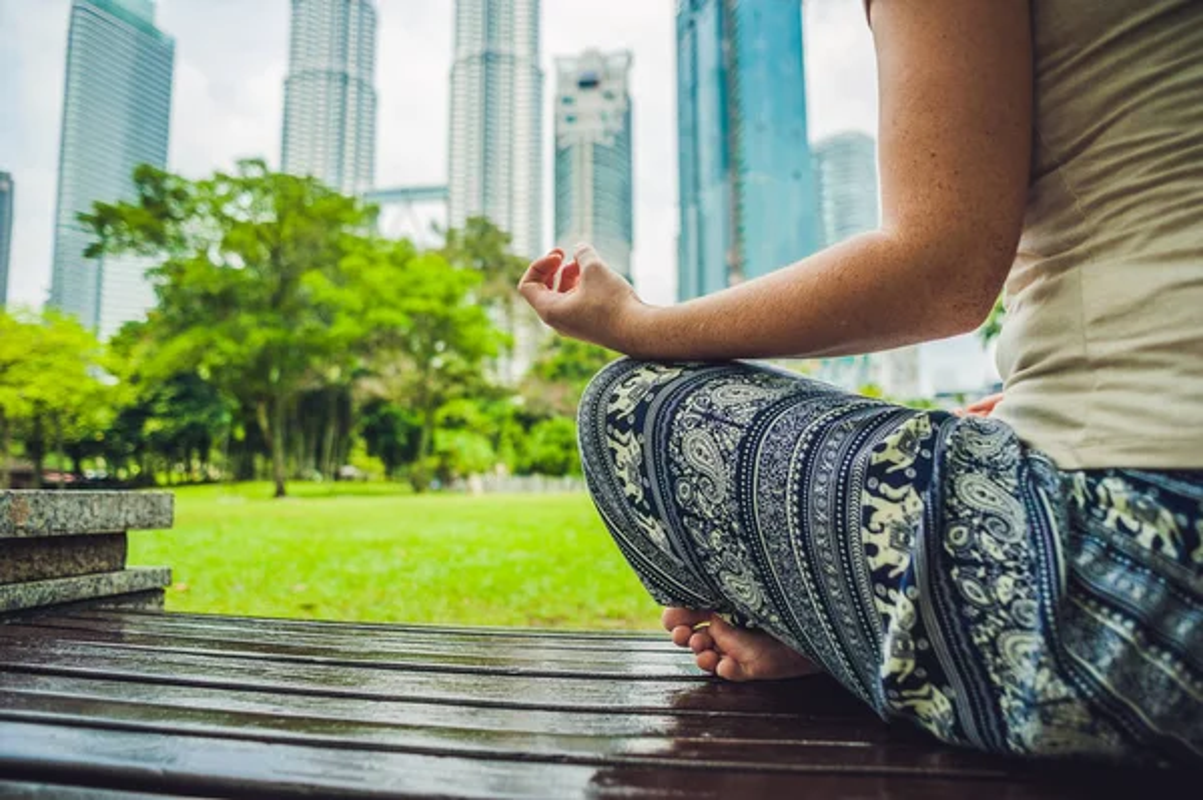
### I'd like to know which is nearer the camera: the spot at (823, 434) or the spot at (1135, 536).
spot at (1135, 536)

### Report the depth value at the patterned pants. Use millimeters. Digits only.
724

### how far the patterned pants at (911, 552) from the spot at (835, 458)
Use millimeters. Digits only.
99

### please estimate depth for the spot at (1039, 389)
Use millimeters. Digits only.
750

